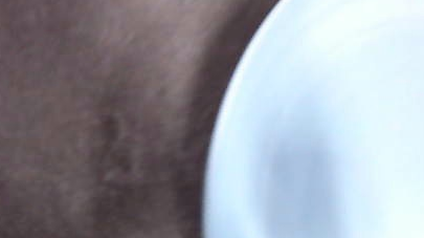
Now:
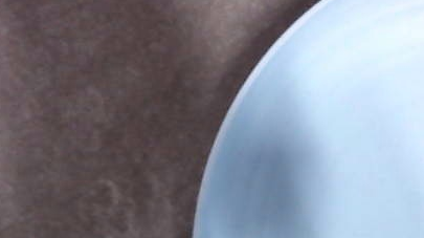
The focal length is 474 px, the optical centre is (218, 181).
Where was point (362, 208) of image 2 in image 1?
[368, 185]
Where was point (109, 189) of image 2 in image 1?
[118, 122]
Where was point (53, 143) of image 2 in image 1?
[62, 58]
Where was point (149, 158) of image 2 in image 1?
[166, 97]
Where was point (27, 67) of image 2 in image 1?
out of view
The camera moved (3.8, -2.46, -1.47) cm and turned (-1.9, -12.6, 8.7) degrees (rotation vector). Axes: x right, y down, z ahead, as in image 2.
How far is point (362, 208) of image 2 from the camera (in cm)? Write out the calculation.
Same point in image 1: (368, 185)
Lens distortion: small
Corrected for the turn = (368, 185) rotated by (1.9, 12.6, -8.7) degrees = (491, 135)
Disparity in x = 491 - 362 = 129 px
Pixels from centre = 491 - 218 = 273 px
Depth = (focal length * move right - pixels from centre * move ahead) / disparity = (474 * 3.8 - 273 * (-1.47)) / 129 = (1801.2 - (-401.31)) / 129 = 2202.51 / 129 = 17.1 cm
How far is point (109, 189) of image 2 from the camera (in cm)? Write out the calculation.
Same point in image 1: (118, 122)
Lens distortion: small
Corrected for the turn = (118, 122) rotated by (1.9, 12.6, -8.7) degrees = (214, 115)
Disparity in x = 214 - 109 = 105 px
Pixels from centre = 214 - 218 = -4 px
Depth = (focal length * move right - pixels from centre * move ahead) / disparity = (474 * 3.8 - (-4) * (-1.47)) / 105 = (1801.2 - 5.88) / 105 = 1795.32 / 105 = 17.1 cm
